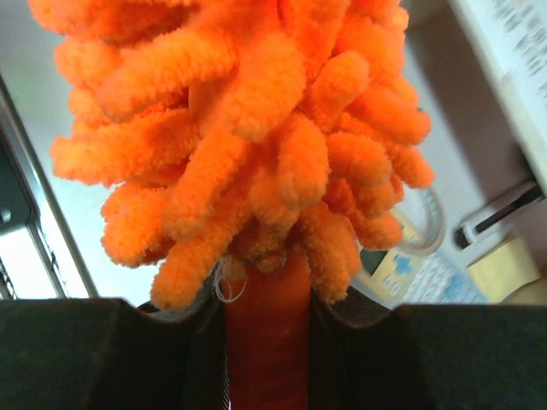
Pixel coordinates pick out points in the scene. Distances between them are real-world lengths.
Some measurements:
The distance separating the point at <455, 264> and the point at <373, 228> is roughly 0.32 m.
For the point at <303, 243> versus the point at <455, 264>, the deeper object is the point at <455, 264>.
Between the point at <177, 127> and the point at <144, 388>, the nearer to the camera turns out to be the point at <144, 388>.
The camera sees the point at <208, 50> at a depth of 0.06 m.
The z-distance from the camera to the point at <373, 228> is 0.08 m.
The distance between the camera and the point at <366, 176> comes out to 0.07 m.
